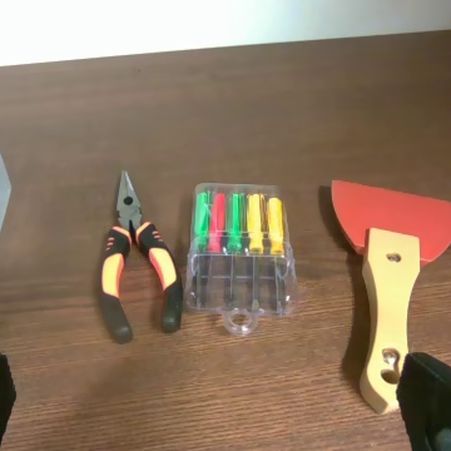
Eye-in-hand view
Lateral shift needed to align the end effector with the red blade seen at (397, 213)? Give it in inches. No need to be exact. right by 6 inches
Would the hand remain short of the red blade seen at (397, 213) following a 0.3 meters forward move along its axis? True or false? false
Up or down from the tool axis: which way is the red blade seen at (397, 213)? down
